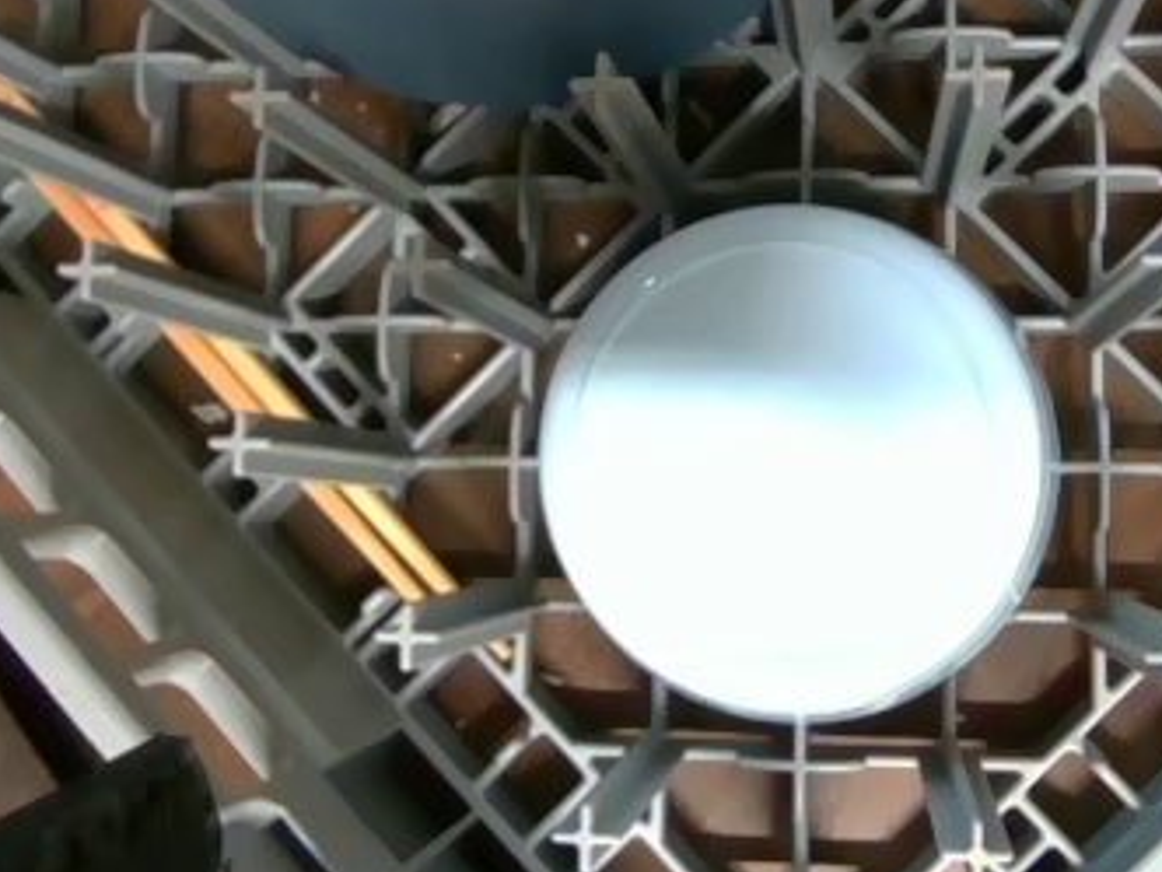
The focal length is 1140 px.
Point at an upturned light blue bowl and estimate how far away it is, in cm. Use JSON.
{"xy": [799, 460], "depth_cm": 21.9}
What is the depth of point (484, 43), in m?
0.252
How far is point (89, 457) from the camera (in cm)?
28.3
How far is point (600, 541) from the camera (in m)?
0.224
